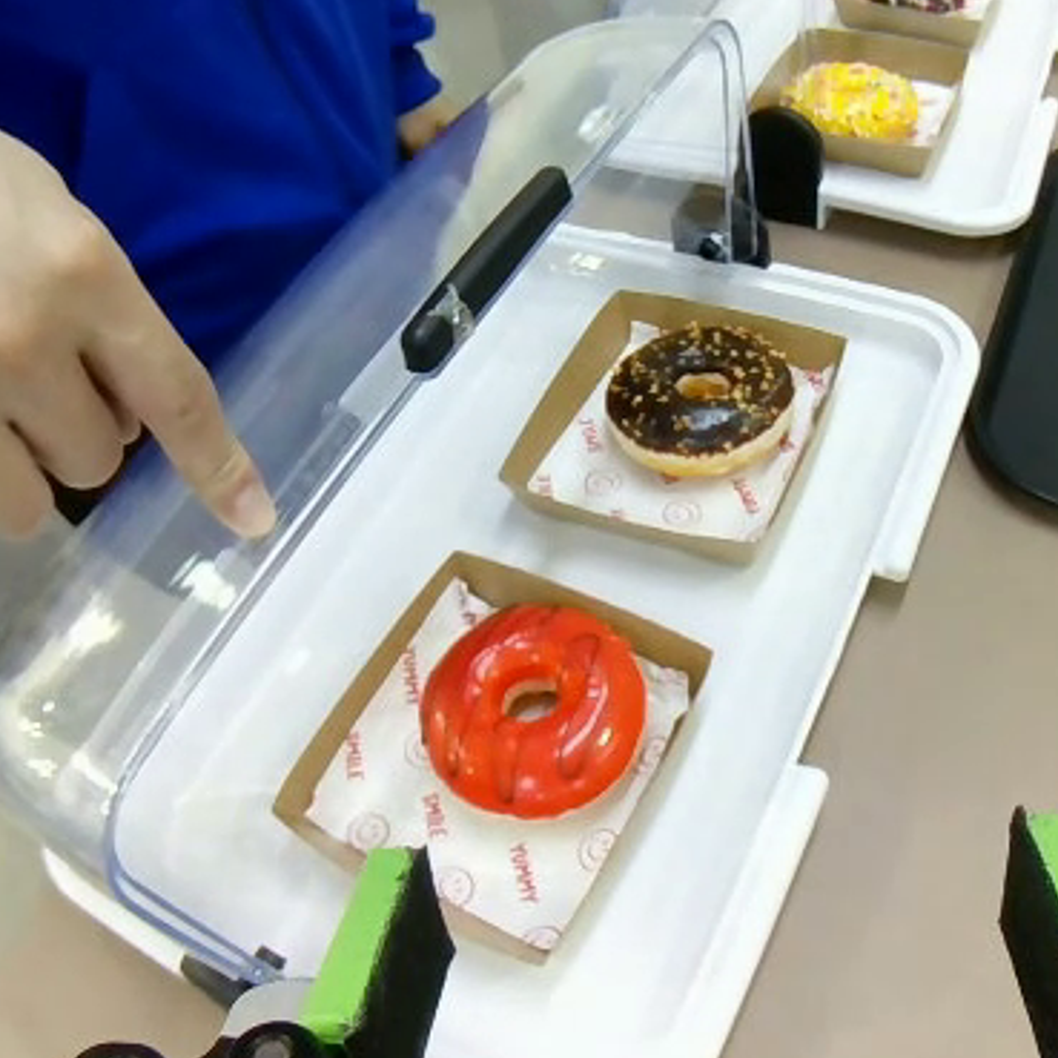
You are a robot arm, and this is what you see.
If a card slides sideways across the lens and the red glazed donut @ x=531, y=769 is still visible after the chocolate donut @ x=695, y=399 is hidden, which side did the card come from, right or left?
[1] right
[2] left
1
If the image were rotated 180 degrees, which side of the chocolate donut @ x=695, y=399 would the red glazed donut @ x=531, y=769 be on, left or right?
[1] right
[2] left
1
